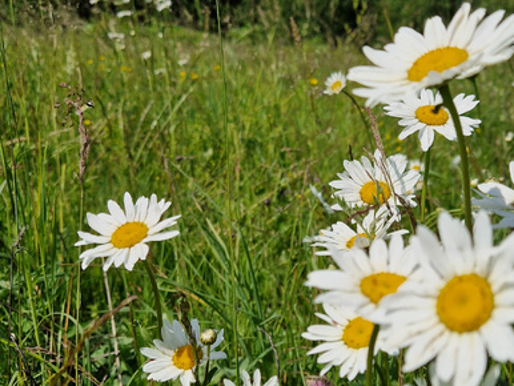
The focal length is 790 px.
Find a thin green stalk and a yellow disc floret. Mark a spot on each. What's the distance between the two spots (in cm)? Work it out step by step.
Thin green stalk: pixel (461, 153), depth ≈ 21.9 cm
Yellow disc floret: pixel (436, 61), depth ≈ 23.0 cm
Offset in the image plane ≈ 2.8 cm
Depth offset = 23.0 - 21.9 = 1.1 cm
Distance = √(offset in the image plane² + depth offset²) = √(2.8² + 1.1²) = 3.0 cm
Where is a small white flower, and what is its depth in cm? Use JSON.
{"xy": [432, 116], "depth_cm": 36.5}
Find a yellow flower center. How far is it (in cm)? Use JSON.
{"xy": [465, 304], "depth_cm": 19.3}
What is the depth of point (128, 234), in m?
0.31
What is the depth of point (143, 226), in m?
0.32
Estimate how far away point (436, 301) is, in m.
0.20
